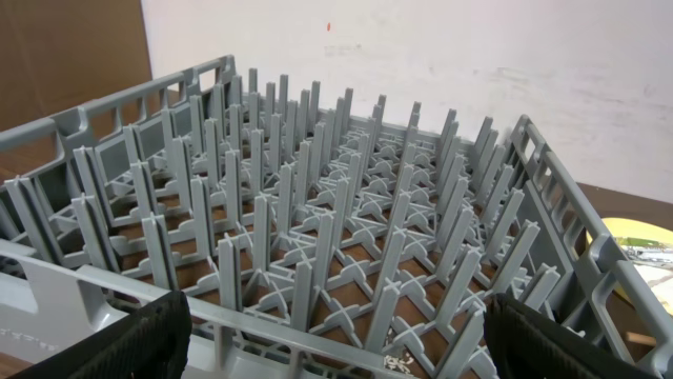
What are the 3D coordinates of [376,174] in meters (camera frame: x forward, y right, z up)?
(0.486, 0.054, 0.022)

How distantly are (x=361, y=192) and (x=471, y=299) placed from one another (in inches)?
7.16

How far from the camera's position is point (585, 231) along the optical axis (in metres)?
0.300

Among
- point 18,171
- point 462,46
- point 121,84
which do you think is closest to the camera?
point 18,171

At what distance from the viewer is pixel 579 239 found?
1.033ft

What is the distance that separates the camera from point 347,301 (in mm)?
292

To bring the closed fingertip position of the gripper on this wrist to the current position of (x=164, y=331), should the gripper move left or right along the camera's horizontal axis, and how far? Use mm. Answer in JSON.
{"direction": "left", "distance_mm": 41}

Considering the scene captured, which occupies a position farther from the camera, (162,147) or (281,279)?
(162,147)

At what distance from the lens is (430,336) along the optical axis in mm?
276

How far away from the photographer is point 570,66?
0.492 m

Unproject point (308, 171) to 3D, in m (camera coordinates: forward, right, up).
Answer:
(0.377, -0.034, 0.021)

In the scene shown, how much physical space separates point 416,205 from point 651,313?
0.238 metres

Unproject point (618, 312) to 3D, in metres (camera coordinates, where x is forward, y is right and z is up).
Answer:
(0.328, 0.272, -0.119)

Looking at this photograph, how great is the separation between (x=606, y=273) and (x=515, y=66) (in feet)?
1.198

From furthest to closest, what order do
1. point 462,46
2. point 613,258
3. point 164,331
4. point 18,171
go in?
point 462,46 > point 18,171 > point 613,258 > point 164,331

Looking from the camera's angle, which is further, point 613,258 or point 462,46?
point 462,46

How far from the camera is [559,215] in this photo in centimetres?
33.6

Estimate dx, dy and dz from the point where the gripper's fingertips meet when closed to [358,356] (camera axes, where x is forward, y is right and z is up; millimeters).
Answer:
(59, 10, -42)

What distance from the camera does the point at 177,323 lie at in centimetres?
8.8

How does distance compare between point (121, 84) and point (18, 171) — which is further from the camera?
point (121, 84)

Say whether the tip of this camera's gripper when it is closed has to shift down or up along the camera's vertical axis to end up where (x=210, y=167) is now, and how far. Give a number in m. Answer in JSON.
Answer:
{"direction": "up", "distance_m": 0.059}

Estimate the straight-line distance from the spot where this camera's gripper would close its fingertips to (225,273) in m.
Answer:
0.153

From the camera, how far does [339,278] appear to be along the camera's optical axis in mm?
302

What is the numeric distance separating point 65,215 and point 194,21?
419 millimetres

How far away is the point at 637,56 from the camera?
468 millimetres

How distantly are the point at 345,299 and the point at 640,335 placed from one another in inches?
10.62

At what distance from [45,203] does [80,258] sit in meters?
0.072
